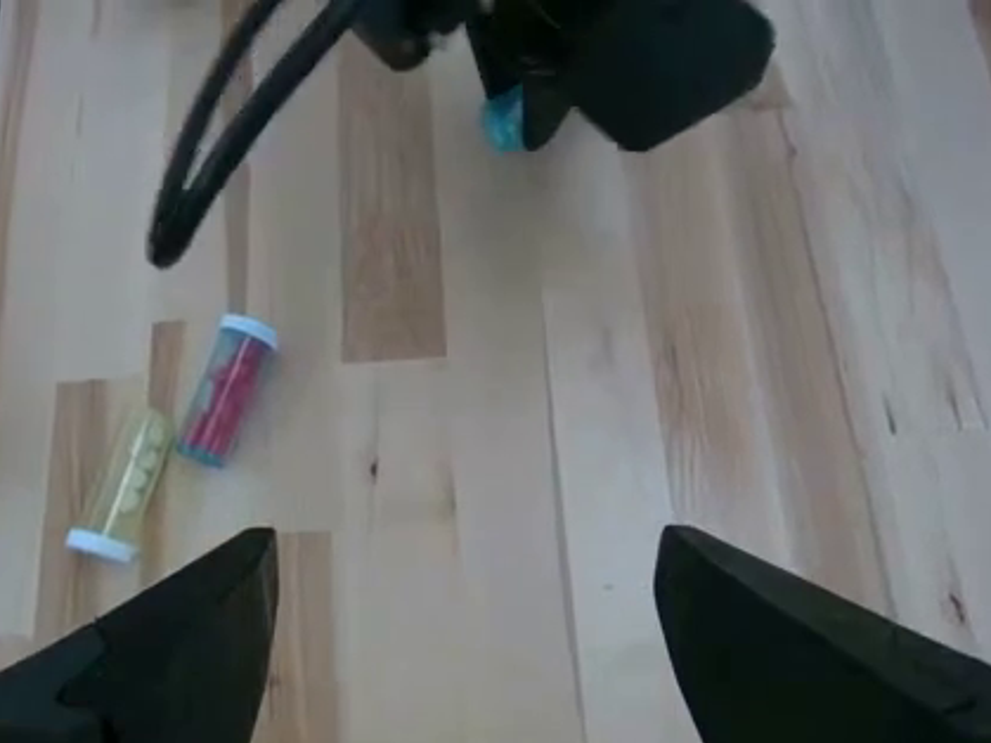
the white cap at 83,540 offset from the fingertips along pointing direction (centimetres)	17
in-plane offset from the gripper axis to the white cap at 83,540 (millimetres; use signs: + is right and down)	-134, 89
